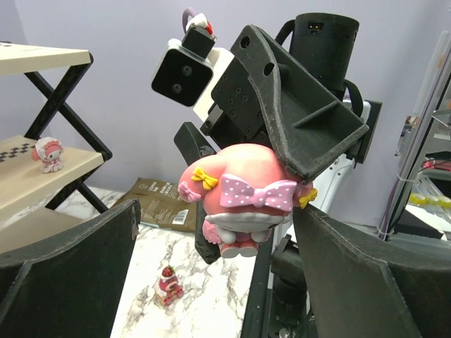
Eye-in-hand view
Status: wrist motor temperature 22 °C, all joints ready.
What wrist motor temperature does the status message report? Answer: 22 °C
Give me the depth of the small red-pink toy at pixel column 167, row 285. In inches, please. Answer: 20.7
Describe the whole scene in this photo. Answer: A black robot arm holds up a pink figurine with bows in front of a plain pale wall. Below it is a white marble-patterned surface with a small red and white figurine and a brown package, and to the left is a wooden shelf with another small figurine. Dark gripper fingers frame the bottom of the view, and a rack with assorted items is partly visible at the right.
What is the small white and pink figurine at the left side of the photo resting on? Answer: It is resting on a light wooden shelf with black crossed legs.
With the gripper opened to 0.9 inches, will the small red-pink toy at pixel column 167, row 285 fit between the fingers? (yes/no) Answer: no
